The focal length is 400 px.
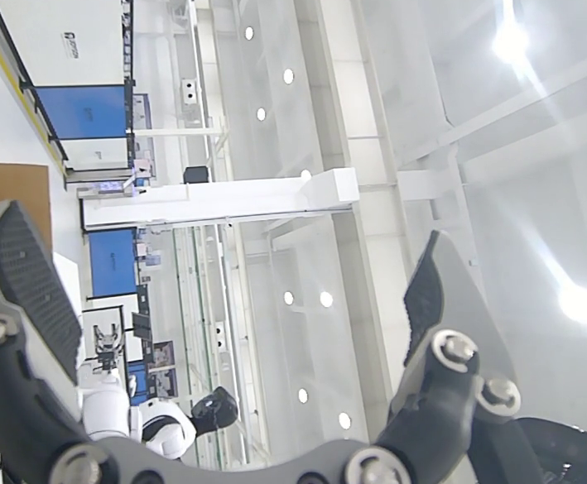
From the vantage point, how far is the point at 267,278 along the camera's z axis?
297.57 inches

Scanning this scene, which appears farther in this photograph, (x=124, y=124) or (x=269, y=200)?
(x=269, y=200)

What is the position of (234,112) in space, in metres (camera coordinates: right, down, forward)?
(-1.140, -2.566, 7.651)

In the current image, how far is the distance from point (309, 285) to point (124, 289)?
10.256 feet

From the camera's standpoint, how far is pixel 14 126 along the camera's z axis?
312.2 cm

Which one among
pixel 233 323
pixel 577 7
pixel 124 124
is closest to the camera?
pixel 577 7

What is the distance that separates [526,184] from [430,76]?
1.71 meters

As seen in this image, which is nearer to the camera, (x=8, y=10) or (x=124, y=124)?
(x=8, y=10)

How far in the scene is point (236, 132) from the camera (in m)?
7.70

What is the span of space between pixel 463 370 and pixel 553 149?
4.78 meters

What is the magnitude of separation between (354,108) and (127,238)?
4242 millimetres

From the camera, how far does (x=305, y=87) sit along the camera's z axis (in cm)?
617.1

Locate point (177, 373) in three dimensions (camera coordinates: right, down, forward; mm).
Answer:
(-2061, 2375, 7026)

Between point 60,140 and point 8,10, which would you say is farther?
point 60,140

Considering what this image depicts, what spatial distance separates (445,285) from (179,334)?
757.9 centimetres

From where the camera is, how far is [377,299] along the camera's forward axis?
214.40 inches

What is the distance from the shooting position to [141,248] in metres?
7.04

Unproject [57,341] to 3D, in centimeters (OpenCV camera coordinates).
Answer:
(-5.8, 2.5, 9.1)

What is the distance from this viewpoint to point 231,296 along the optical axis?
7.44 metres

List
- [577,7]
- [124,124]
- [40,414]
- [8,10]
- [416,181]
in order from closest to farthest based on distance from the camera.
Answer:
[40,414] → [8,10] → [577,7] → [124,124] → [416,181]

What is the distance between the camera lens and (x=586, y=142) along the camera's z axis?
3.83 m

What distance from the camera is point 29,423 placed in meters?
0.07

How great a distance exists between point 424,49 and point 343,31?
1.29 meters
